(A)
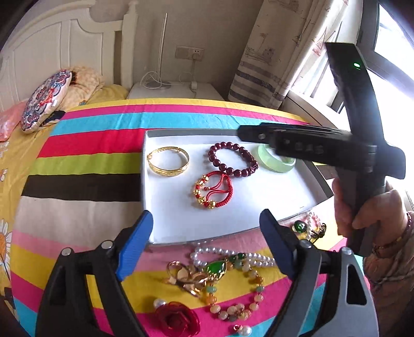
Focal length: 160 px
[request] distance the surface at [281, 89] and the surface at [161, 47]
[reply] Around 26.4 in.
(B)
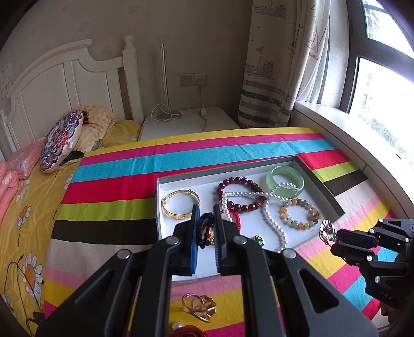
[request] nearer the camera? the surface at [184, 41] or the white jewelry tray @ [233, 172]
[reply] The white jewelry tray @ [233, 172] is closer.
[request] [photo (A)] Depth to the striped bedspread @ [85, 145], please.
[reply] 8.8 in, roughly.
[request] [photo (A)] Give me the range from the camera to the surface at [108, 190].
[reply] Estimated at 7.1 in.
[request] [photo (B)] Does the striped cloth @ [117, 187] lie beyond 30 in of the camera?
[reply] No.
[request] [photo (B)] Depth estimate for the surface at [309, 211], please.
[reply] The depth is 9.2 in.
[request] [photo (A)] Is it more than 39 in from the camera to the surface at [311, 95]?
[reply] No.
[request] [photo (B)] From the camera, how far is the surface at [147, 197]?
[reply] It's about 10.5 in away.
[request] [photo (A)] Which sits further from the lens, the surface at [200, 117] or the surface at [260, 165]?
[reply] The surface at [200, 117], it's more distant.
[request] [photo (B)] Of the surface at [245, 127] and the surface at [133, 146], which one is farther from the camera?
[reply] Looks like the surface at [245, 127].
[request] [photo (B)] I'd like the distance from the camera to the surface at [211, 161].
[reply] 13.5 in from the camera.
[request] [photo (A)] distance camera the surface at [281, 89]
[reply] 21.5 in or so.
